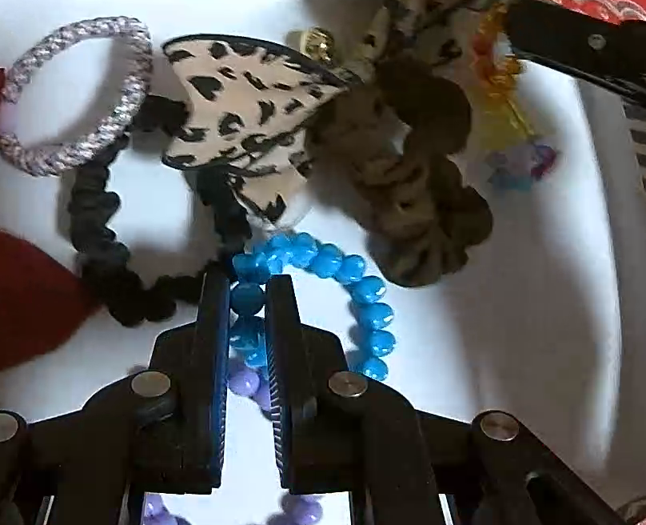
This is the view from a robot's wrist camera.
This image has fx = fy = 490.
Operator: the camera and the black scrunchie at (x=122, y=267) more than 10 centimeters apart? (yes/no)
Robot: Yes
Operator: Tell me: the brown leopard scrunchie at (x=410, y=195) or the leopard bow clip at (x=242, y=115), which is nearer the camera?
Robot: leopard bow clip
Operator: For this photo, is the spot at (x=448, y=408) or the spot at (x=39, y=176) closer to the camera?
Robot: spot at (x=39, y=176)
